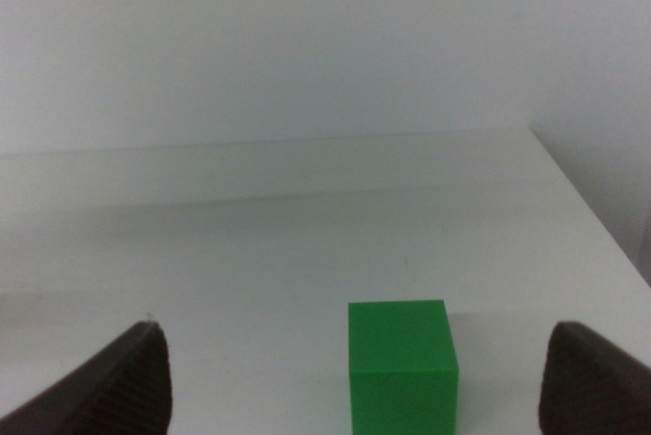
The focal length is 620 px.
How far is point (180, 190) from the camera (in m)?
0.56
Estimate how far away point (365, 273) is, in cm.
44.8
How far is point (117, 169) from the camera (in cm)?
60.5
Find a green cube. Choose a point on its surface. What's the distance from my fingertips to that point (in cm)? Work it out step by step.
Where the fingertips would meet: pixel (357, 367), depth ≈ 11.9 cm
Green cube: pixel (401, 371), depth ≈ 28.5 cm
Ahead = object depth - fingertip depth = 28.5 - 11.9 = 16.6 cm
Right of the fingertips ≈ 2.9 cm
Down from the fingertips ≈ 4.6 cm
Straight-line distance = sqrt(ahead^2 + right^2 + down^2) = sqrt(16.6^2 + 2.9^2 + 4.6^2) = 17.5 cm
